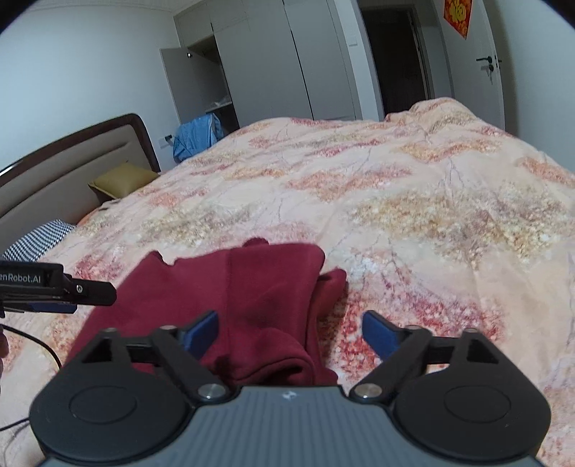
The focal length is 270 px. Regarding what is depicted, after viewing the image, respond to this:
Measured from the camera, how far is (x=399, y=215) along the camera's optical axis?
0.35 m

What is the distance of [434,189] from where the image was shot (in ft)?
1.31

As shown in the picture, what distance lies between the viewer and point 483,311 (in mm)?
190

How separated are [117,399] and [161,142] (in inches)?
107.41

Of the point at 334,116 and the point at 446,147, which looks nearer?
the point at 446,147

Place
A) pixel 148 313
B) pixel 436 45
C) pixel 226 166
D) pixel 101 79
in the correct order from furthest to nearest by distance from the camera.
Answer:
pixel 436 45, pixel 101 79, pixel 226 166, pixel 148 313

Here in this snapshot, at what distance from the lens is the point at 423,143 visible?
621 mm

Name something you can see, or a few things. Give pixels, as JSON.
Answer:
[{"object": "checkered pillow", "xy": [36, 240]}]

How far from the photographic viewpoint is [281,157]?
0.87 metres

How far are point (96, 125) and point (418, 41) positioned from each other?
4.00 m

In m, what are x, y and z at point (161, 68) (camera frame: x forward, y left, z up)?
(2.065, 1.349, 1.910)

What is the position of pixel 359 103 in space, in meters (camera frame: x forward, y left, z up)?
(2.249, -0.670, 1.425)

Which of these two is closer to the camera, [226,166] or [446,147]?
[446,147]

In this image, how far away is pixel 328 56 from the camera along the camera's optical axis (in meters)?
2.04

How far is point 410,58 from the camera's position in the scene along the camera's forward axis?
2828 mm

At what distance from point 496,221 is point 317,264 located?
0.864 feet

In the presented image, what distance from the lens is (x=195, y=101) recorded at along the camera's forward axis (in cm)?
259.3

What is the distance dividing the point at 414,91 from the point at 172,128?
332.5 centimetres
